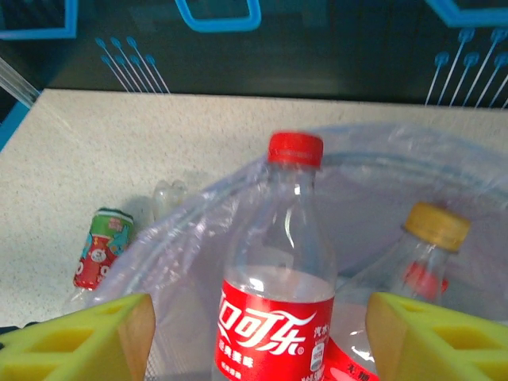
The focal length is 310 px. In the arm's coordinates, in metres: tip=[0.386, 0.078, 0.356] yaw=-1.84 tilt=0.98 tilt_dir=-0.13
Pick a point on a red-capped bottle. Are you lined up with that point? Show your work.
Red-capped bottle: pixel (281, 267)
Going straight down, the gripper lands at: (285, 329)
Error right in the picture ≈ 0.000 m
Error up in the picture ≈ 0.028 m
Picture right, in the arm's axes = (cos(yaw), sin(yaw)) = (cos(-1.84), sin(-1.84)) = (-0.266, -0.964)
Picture up, in the arm's axes = (-sin(yaw), cos(yaw)) = (0.964, -0.266)
Move = error right · picture right + error up · picture up = 0.000 · (-0.266, -0.964) + 0.028 · (0.964, -0.266) = (0.027, -0.007) m
New position = tip + move = (0.386, 0.078) + (0.027, -0.007) = (0.413, 0.071) m
Distance to move = √(0.027² + (-0.007)²) = 0.028 m
Lined up (within 0.02 m)? 0.028 ≥ 0.02, so no
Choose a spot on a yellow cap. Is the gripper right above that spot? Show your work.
Yellow cap: pixel (432, 224)
Going straight down, the gripper lands at: (285, 329)
Error right in the picture ≈ 0.080 m
Error up in the picture ≈ 0.051 m
Picture right, in the arm's axes = (cos(yaw), sin(yaw)) = (cos(-1.84), sin(-1.84)) = (-0.266, -0.964)
Picture up, in the arm's axes = (-sin(yaw), cos(yaw)) = (0.964, -0.266)
Move = error right · picture right + error up · picture up = 0.080 · (-0.266, -0.964) + 0.051 · (0.964, -0.266) = (0.028, -0.091) m
New position = tip + move = (0.386, 0.078) + (0.028, -0.091) = (0.414, -0.013) m
Distance to move = √(0.028² + (-0.091)²) = 0.095 m
Lined up (within 0.02 m)? 0.095 ≥ 0.02, so no
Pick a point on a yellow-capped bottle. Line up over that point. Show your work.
Yellow-capped bottle: pixel (409, 271)
Going straight down, the gripper lands at: (285, 329)
Error right in the picture ≈ 0.069 m
Error up in the picture ≈ 0.032 m
Picture right, in the arm's axes = (cos(yaw), sin(yaw)) = (cos(-1.84), sin(-1.84)) = (-0.266, -0.964)
Picture up, in the arm's axes = (-sin(yaw), cos(yaw)) = (0.964, -0.266)
Move = error right · picture right + error up · picture up = 0.069 · (-0.266, -0.964) + 0.032 · (0.964, -0.266) = (0.012, -0.075) m
New position = tip + move = (0.386, 0.078) + (0.012, -0.075) = (0.398, 0.003) m
Distance to move = √(0.012² + (-0.075)²) = 0.076 m
Lined up to begin with (within 0.02 m)? 0.076 ≥ 0.02, so no
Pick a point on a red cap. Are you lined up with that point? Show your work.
Red cap: pixel (290, 147)
Going straight down, the gripper lands at: (285, 329)
Error right in the picture ≈ 0.010 m
Error up in the picture ≈ 0.085 m
Picture right, in the arm's axes = (cos(yaw), sin(yaw)) = (cos(-1.84), sin(-1.84)) = (-0.266, -0.964)
Picture up, in the arm's axes = (-sin(yaw), cos(yaw)) = (0.964, -0.266)
Move = error right · picture right + error up · picture up = 0.010 · (-0.266, -0.964) + 0.085 · (0.964, -0.266) = (0.079, -0.032) m
New position = tip + move = (0.386, 0.078) + (0.079, -0.032) = (0.465, 0.046) m
Distance to move = √(0.079² + (-0.032)²) = 0.085 m
Lined up (within 0.02 m)? 0.085 ≥ 0.02, so no
